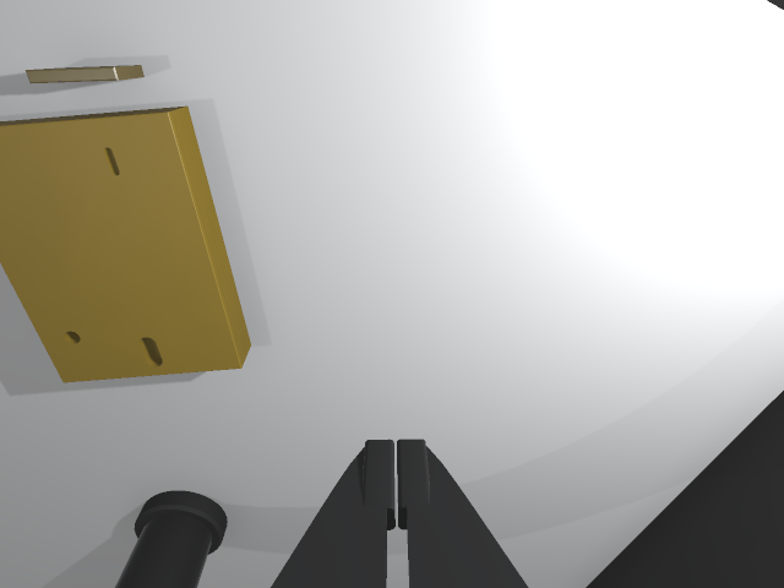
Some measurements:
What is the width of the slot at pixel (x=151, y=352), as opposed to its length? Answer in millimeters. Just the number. 12
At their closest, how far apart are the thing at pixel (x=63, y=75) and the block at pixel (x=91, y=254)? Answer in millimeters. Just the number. 19
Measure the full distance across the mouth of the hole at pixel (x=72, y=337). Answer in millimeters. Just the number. 11
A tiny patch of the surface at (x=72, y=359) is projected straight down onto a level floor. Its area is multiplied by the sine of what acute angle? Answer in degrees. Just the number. 90
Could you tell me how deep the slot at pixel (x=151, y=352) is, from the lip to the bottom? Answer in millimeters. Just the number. 9
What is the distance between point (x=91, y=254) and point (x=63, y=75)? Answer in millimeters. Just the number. 112
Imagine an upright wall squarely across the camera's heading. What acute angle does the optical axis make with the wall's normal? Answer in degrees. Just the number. 62
